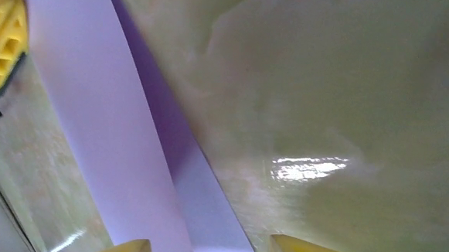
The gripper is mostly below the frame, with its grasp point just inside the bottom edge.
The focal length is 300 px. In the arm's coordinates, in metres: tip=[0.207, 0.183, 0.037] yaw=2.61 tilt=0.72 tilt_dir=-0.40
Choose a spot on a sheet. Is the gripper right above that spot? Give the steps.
Sheet: at (101, 124)
Going straight down, the gripper lands at: (254, 205)
Offset right in the image ≈ -0.091 m
Offset up in the image ≈ 0.005 m
Image right, in the arm's axes = (cos(yaw), sin(yaw)) = (cos(2.61), sin(2.61)) = (-0.862, 0.507)
Image up, in the arm's axes = (-sin(yaw), cos(yaw)) = (-0.507, -0.862)
Move = offset right × image right + offset up × image up = -0.091 × (-0.862, 0.507) + 0.005 × (-0.507, -0.862) = (0.076, -0.050) m
Goal = tip + move = (0.207, 0.183) + (0.076, -0.050) = (0.283, 0.133) m
Distance to move = √(0.076² + (-0.050)²) = 0.091 m
Lined up (within 0.02 m)? 0.091 ≥ 0.02, so no
